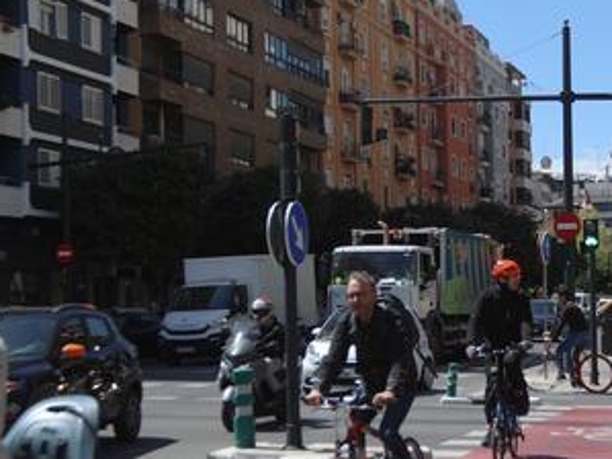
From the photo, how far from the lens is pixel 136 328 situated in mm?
34981

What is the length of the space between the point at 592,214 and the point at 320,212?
84.5 feet

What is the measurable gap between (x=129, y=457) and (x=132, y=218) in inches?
1177

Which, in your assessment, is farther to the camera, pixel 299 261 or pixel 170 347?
pixel 170 347

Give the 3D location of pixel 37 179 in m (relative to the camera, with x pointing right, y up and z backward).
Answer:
(-9.64, 1.77, -43.99)

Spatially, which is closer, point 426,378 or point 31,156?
point 426,378

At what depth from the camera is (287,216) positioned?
11.6 metres

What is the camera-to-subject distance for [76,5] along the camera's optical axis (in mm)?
46460

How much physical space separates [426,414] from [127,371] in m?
4.73

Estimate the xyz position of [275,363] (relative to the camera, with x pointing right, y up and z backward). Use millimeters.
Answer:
(-388, -1718, -15248)

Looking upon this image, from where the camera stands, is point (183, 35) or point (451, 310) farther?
point (183, 35)

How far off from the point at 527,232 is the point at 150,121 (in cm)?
3407

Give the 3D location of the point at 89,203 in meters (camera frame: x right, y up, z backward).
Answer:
(-7.55, 0.86, -42.43)

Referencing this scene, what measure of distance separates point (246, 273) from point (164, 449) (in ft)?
68.8

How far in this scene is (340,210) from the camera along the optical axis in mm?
52537

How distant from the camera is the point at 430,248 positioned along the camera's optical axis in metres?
29.6

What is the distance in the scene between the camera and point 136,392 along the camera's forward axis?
14.1 metres

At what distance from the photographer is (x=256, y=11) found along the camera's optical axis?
195 feet

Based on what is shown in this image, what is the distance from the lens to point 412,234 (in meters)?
30.1

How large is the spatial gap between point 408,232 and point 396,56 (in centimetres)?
5110

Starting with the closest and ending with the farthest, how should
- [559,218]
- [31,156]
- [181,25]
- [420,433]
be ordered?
[420,433] < [559,218] < [31,156] < [181,25]

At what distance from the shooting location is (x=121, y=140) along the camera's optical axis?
159 feet

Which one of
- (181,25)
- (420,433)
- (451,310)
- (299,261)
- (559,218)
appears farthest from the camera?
(181,25)
